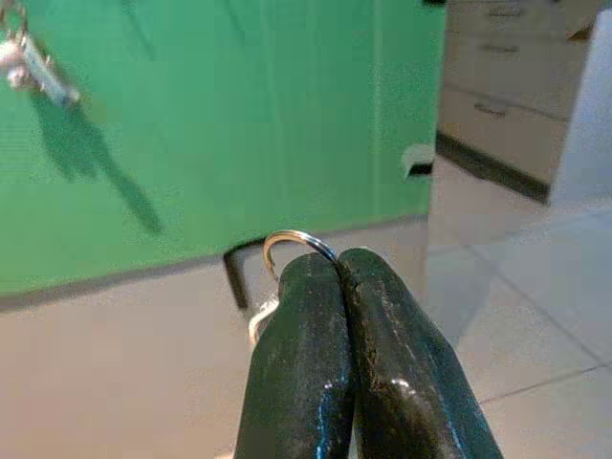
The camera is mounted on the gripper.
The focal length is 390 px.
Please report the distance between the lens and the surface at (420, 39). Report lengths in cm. About 41 cm from the camera.
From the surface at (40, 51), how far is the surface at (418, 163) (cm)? Somewhere around 40 cm.
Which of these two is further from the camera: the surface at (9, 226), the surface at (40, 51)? The surface at (9, 226) is more distant.
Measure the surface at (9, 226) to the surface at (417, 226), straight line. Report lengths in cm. Estimated: 48 cm.
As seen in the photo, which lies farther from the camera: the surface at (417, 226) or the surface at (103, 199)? the surface at (417, 226)
